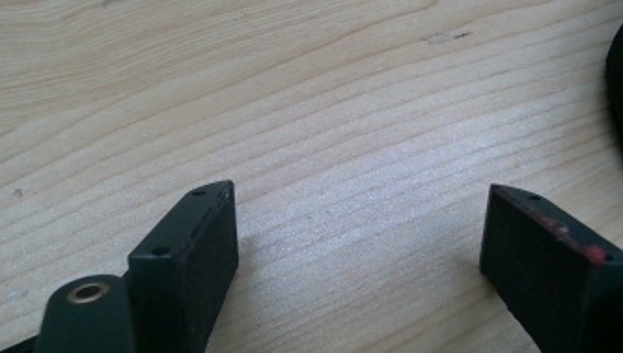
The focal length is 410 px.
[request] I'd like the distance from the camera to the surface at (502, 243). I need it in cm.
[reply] 10.8 centimeters, roughly.
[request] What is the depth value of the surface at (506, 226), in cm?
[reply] It's roughly 10.4 centimeters from the lens.
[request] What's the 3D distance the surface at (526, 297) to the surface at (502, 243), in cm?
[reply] My estimate is 1.9 centimeters.
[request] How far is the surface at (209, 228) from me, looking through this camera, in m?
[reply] It's 0.079 meters away.
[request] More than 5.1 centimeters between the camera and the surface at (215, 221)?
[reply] yes
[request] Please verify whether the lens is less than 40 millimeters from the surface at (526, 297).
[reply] no
